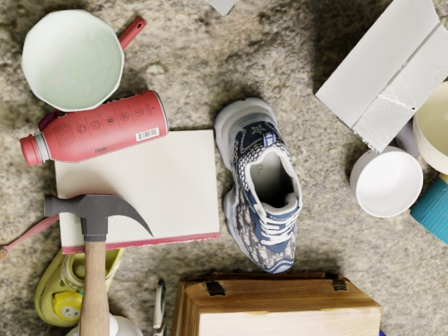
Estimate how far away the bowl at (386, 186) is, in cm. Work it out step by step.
Edges: (349, 181), (423, 181)
Actual span across the line of sight ≈ 10.8 cm
Apparent span = 423 - 349 = 74 px
Focal length ≈ 760 px
Distance from the camera = focal length * actual span / apparent span = 760 * 10.8 / 74 = 110.9 cm
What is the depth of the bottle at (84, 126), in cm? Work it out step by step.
Edges: (22, 152), (164, 111)
Actual span across the line of sight ≈ 18.3 cm
Apparent span = sqrt((164 - 22)^2 + (152 - 111)^2) = 148 px
Distance from the camera = focal length * actual span / apparent span = 760 * 18.3 / 148 = 94.0 cm
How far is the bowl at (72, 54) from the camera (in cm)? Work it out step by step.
Edges: (21, 60), (124, 60)
Actual span across the line of sight ≈ 12.2 cm
Apparent span = 124 - 21 = 103 px
Distance from the camera = focal length * actual span / apparent span = 760 * 12.2 / 103 = 90.0 cm
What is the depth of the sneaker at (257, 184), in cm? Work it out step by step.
Edges: (253, 97), (273, 273)
Actual span across the line of sight ≈ 24.0 cm
Apparent span = sqrt((273 - 253)^2 + (273 - 97)^2) = 177 px
Distance from the camera = focal length * actual span / apparent span = 760 * 24.0 / 177 = 103.1 cm
